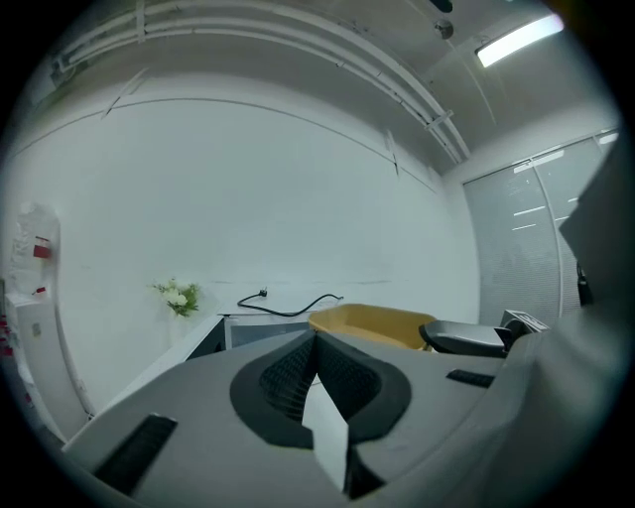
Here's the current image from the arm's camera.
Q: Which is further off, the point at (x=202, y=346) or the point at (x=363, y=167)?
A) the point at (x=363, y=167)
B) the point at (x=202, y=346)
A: A
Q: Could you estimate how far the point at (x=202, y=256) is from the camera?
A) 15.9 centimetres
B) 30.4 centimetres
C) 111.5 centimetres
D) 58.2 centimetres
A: D
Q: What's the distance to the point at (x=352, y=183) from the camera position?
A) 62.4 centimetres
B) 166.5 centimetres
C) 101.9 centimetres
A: C
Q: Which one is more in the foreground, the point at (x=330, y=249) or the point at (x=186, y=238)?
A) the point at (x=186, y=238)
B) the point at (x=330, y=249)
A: A
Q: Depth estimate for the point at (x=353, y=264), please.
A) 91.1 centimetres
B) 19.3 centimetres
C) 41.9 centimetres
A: A
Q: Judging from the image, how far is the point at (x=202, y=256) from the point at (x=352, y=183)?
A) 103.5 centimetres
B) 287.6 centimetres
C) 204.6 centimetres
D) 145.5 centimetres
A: A
